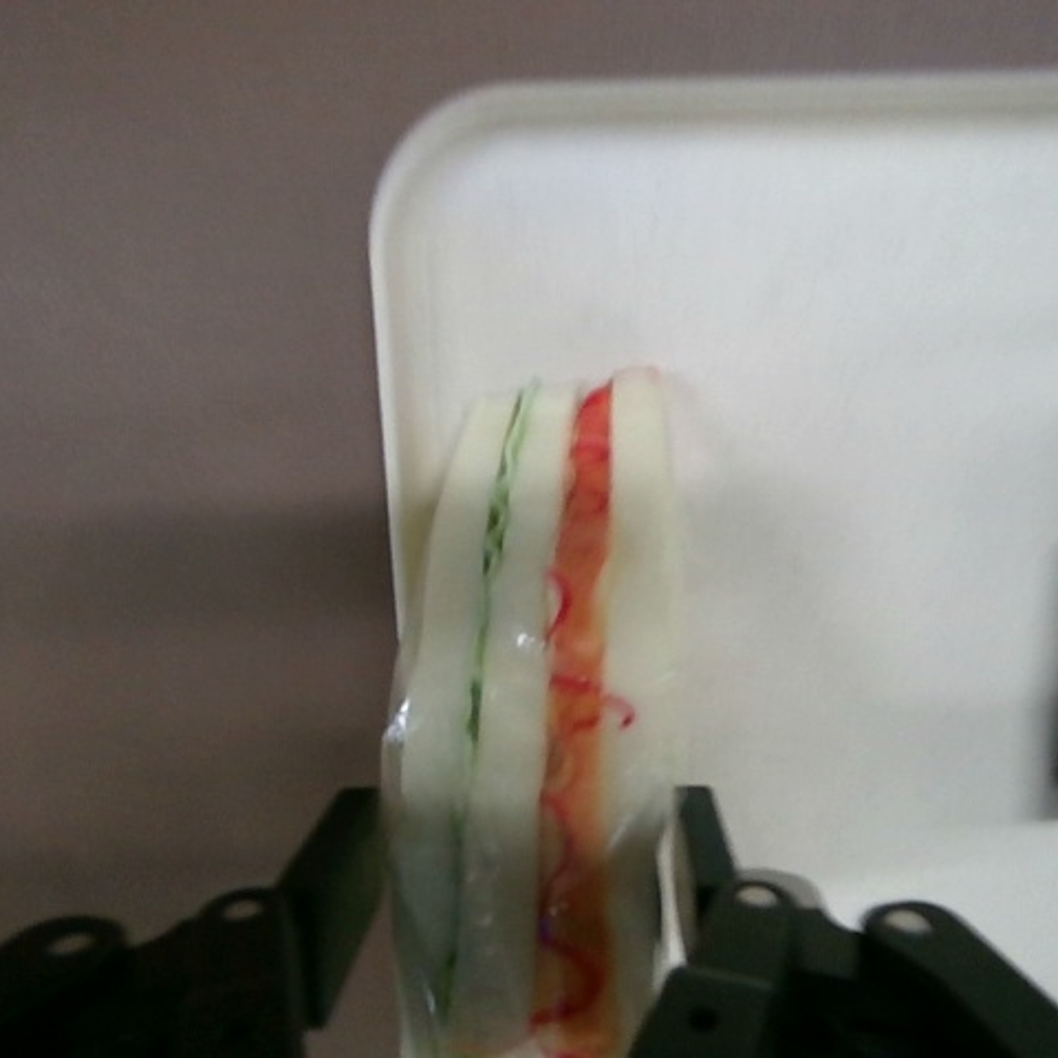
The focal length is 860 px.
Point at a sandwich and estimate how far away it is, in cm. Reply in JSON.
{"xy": [536, 704], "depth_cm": 15.3}
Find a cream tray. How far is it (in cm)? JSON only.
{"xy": [915, 331], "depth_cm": 20.2}
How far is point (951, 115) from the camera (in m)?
0.192
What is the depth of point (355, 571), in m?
0.219
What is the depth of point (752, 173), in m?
0.196
